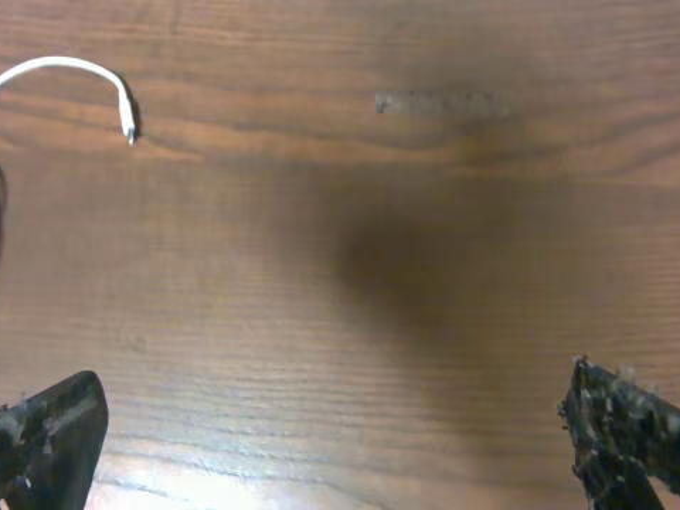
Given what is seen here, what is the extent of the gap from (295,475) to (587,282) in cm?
18.6

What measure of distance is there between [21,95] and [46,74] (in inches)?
0.75

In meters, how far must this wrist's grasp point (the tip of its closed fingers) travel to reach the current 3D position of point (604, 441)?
0.051

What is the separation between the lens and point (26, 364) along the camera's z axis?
231 millimetres

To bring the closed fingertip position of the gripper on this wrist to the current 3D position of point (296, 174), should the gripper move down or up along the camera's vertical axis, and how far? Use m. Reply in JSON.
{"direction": "up", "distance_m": 0.080}

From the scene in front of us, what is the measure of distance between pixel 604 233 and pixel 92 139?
0.979 ft

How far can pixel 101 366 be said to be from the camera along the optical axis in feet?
0.763

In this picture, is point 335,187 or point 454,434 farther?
point 335,187

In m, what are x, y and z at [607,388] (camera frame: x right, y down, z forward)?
(0.048, 0.024, 0.084)

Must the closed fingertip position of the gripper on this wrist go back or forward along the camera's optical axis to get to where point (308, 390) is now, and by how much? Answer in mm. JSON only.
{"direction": "forward", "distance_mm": 140}

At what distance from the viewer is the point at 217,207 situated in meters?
0.256

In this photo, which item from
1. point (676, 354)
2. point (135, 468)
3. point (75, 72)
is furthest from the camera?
point (75, 72)

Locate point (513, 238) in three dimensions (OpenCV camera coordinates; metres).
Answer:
(0.097, -0.009, 0.260)

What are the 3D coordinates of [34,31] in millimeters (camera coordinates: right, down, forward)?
(-190, -139, 276)

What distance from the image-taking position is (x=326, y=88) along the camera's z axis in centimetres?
27.7

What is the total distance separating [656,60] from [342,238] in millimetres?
231

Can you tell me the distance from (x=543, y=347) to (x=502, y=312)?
2.8 centimetres

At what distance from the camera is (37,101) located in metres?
0.266

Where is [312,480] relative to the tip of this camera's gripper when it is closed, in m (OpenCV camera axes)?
(-0.011, 0.076, 0.130)

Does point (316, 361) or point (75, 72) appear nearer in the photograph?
point (316, 361)

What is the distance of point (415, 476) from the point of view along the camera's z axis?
228mm

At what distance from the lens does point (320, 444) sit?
0.229m

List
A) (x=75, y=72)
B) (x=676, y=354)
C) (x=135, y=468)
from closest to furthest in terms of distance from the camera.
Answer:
1. (x=135, y=468)
2. (x=676, y=354)
3. (x=75, y=72)

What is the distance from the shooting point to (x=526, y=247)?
259mm

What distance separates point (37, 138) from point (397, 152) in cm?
21.0

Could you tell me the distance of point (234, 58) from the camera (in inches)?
10.98
